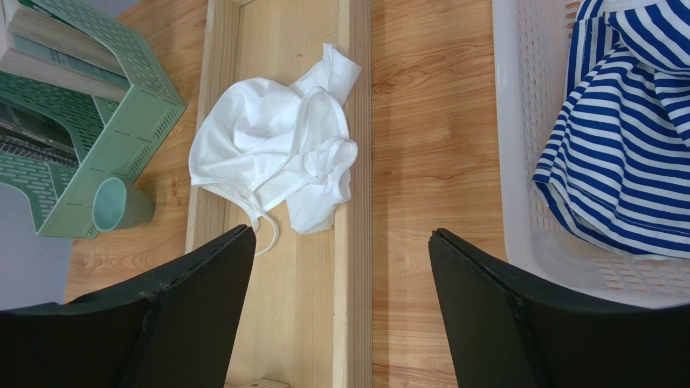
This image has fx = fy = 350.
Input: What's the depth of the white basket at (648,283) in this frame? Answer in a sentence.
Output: From the lens, the white basket at (648,283) is about 7.8 in away.
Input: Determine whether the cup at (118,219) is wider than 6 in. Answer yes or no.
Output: no
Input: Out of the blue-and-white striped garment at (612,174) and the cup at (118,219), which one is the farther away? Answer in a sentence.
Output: As for the blue-and-white striped garment at (612,174) and the cup at (118,219), the farther away is the cup.
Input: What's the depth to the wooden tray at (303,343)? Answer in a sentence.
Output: The photo places the wooden tray at (303,343) at a depth of 15.1 in.
